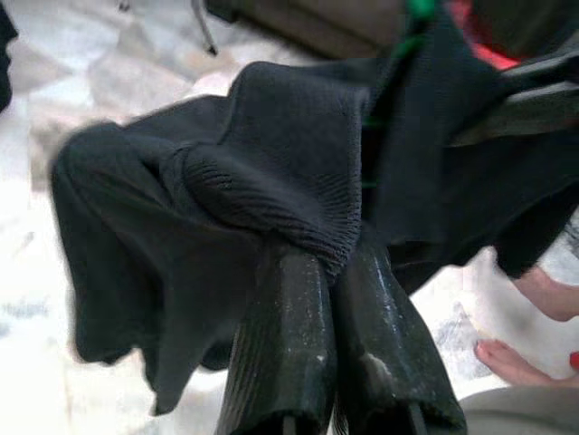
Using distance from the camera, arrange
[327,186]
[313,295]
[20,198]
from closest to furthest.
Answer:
[313,295], [327,186], [20,198]

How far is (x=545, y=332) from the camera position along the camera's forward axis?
0.979m

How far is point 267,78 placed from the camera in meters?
0.106

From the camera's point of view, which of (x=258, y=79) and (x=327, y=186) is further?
(x=258, y=79)

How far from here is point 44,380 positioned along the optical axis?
68.9 centimetres

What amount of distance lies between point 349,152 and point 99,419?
2.603ft

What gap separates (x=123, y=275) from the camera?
179 millimetres

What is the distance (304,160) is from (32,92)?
1299mm

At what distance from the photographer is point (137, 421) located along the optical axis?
682 mm

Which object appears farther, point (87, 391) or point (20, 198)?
point (20, 198)

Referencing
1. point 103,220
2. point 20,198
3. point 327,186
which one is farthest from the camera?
point 20,198

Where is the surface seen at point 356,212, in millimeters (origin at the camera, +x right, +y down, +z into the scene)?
(13, -1, 78)

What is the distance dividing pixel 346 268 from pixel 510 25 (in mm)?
1035

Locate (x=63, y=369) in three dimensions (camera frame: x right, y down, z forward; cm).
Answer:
(-44.2, 29.1, 70.4)

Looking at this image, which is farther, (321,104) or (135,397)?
(135,397)

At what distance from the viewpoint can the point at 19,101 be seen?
1.045m

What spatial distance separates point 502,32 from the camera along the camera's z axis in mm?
872

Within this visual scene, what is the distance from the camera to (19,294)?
0.763 m

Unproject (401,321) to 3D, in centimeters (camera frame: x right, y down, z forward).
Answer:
(1.8, 1.7, 6.1)

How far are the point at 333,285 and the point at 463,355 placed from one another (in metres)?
0.990

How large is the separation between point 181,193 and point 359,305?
0.195 feet

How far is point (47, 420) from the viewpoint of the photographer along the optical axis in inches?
25.85
